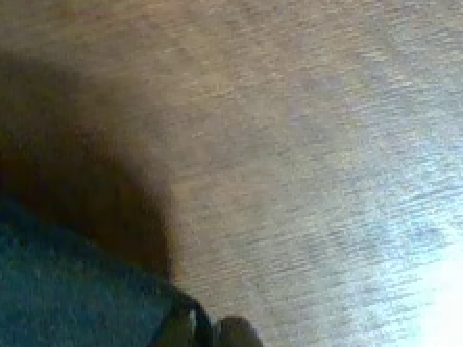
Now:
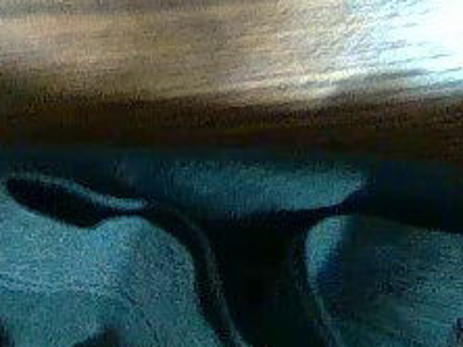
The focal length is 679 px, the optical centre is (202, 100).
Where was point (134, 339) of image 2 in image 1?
out of view
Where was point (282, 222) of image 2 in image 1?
out of view
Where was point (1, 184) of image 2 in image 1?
out of view
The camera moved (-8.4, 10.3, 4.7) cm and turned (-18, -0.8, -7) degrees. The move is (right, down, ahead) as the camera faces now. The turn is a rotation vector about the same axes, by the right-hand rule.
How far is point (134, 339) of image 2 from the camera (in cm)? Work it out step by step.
In image 1: out of view, so can't triangulate
Depth ≈ 13.6 cm
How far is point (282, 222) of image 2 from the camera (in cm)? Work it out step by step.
In image 1: out of view, so can't triangulate
Depth ≈ 13.3 cm
